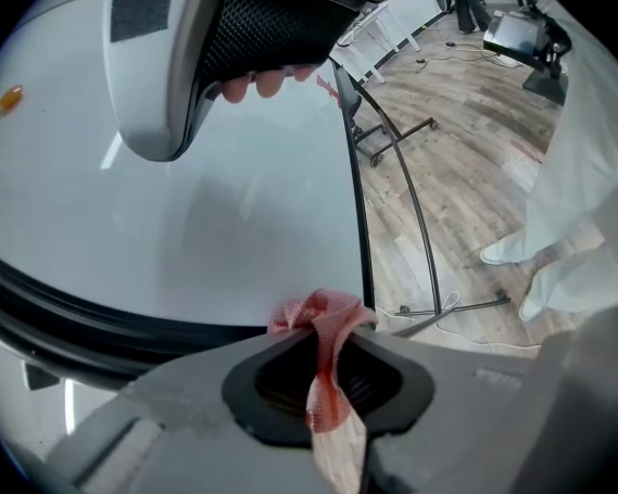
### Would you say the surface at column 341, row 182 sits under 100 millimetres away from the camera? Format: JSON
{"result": false}

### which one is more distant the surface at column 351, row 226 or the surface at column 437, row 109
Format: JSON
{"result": "surface at column 437, row 109"}

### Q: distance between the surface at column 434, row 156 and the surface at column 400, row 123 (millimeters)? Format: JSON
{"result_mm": 529}

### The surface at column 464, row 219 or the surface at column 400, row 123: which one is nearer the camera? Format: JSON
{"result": "surface at column 464, row 219"}

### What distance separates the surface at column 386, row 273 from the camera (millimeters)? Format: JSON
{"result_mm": 1010}

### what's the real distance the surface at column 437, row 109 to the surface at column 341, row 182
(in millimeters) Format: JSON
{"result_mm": 1385}

